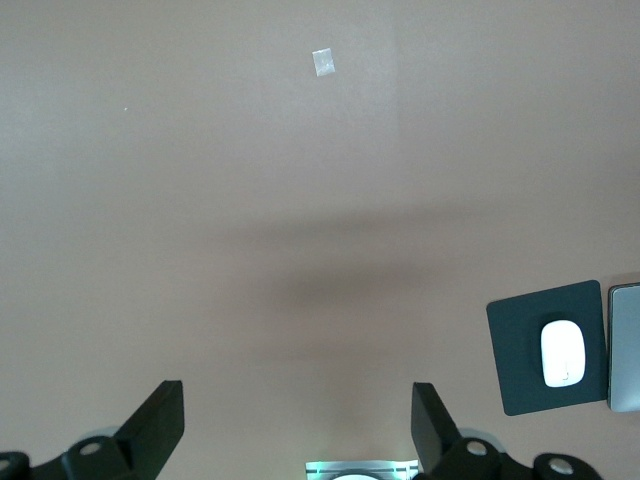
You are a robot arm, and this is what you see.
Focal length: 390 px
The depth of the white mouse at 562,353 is 56.8 cm.
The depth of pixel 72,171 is 56.2 cm.
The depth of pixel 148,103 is 52.9 cm.
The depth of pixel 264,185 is 54.9 cm.
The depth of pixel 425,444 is 12.9 cm.
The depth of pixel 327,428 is 65.5 cm.
